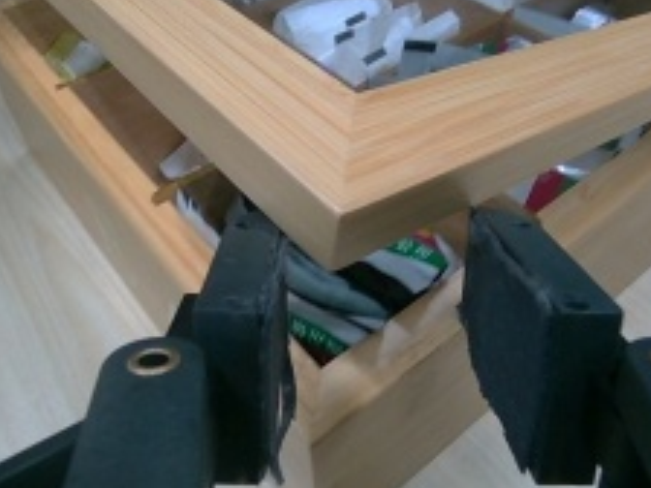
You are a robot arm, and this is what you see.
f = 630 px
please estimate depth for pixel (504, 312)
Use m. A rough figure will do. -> roughly 0.08 metres
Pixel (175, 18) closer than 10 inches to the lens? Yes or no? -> yes
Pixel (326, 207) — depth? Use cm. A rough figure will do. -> roughly 8 centimetres
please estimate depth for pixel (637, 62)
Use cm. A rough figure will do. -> roughly 15 centimetres
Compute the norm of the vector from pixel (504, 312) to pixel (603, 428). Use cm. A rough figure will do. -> roughly 2 centimetres
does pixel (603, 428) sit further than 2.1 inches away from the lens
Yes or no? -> yes
